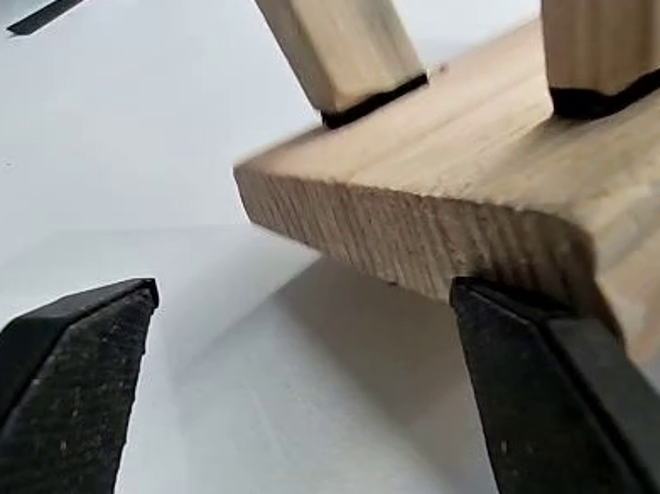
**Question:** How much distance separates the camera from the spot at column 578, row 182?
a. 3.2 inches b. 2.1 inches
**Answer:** a

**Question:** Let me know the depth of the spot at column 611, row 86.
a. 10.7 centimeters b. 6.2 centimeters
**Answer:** a

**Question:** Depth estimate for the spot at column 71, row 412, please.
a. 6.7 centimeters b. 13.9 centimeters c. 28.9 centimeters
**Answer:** a

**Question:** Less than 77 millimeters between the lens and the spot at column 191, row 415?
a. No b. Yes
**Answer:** a

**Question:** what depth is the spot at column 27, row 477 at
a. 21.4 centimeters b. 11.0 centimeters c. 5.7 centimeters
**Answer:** c

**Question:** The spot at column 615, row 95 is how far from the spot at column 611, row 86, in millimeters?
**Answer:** 2 millimeters

